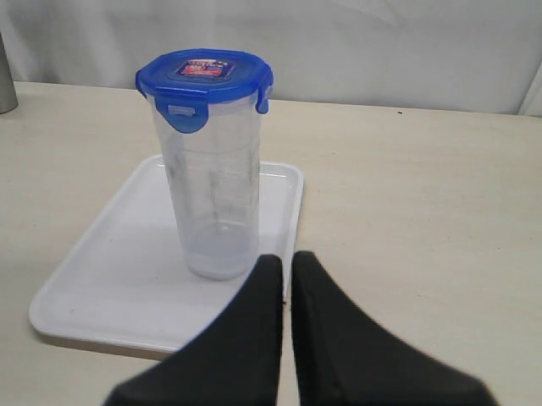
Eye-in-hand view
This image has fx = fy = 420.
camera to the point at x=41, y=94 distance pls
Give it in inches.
28.2 in.
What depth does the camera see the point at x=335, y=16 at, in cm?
61.8 cm.
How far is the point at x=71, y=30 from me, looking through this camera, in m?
0.698 m.
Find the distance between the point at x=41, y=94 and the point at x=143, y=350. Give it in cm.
57.4 cm.
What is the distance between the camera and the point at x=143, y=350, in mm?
309 mm.
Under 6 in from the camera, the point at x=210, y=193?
No.
